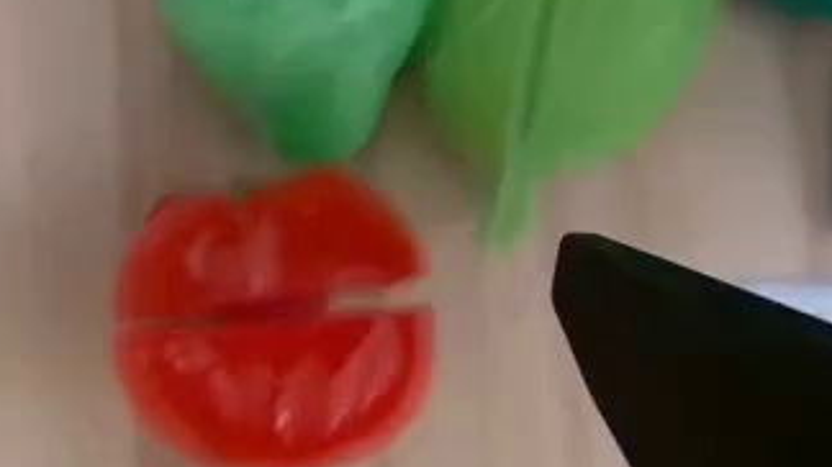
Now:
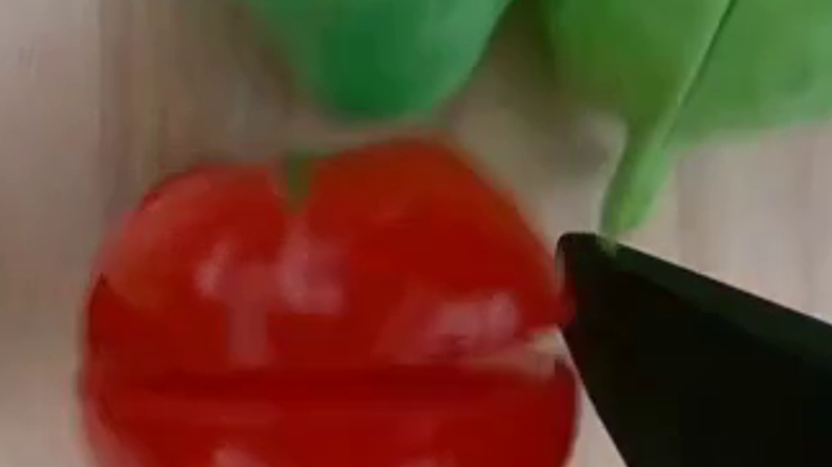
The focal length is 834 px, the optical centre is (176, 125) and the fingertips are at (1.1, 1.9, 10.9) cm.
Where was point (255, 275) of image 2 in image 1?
[226, 259]
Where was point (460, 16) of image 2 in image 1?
[353, 93]
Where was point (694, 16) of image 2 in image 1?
[507, 97]
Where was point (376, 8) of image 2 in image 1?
[299, 90]
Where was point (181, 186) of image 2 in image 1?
[171, 204]
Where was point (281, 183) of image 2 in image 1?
[236, 197]
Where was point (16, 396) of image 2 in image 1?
[77, 361]
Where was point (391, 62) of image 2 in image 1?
[313, 125]
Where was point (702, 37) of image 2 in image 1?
[514, 110]
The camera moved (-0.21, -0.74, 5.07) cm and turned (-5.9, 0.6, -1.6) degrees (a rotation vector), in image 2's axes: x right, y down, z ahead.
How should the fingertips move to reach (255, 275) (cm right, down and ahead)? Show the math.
Match in image 1: (226, 259)
Lens distortion: small
Without the rotation = (226, 259) rotated by (5.9, -0.6, 1.6) degrees = (214, 173)
Shift in y = 173 - 275 = -102 px
Pixels from centre = 173 - 125 = 48 px
Depth = (focal length * move down - pixels from centre * move ahead) / shift = (834 * (-0.74) - 48 * 5.07) / (-102) = (-617.16 - 243.36) / (-102) = -860.52 / (-102) = 8.4 cm
Right of the camera = (x - centre x) * depth / focal length = (255 - 176) * 8.4 / 834 = 0.8 cm
Down from the camera = (y - centre y) * depth / focal length = (275 - 125) * 8.4 / 834 = 1.5 cm
Offset = (right, down, depth) - fingertips = (0.8, 1.5, 8.4) - (1.1, 1.9, 10.9) = (-0.3, -0.4, -2.5) cm
Between the fingers? maybe
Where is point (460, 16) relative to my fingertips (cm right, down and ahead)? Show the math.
Match in image 1: (353, 93)
Lens distortion: small
Without the rotation = (353, 93) rotated by (5.9, -0.6, 1.6) degrees = (347, 11)
Shift in x = 347 - 460 = -113 px
Pixels from centre = 347 - 176 = 171 px
Depth = (focal length * move right - pixels from centre * move ahead) / shift = (834 * (-0.21) - 171 * 5.07) / (-113) = (-175.14 - 866.97) / (-113) = -1042.11 / (-113) = 9.2 cm
Right of the camera = (x - centre x) * depth / focal length = (460 - 176) * 9.2 / 834 = 3.1 cm
Down from the camera = (y - centre y) * depth / focal length = (16 - 125) * 9.2 / 834 = -1.2 cm
Offset = (right, down, depth) - fingertips = (3.1, -1.2, 9.2) - (1.1, 1.9, 10.9) = (2.0, -3.1, -1.7) cm
Between the fingers? no
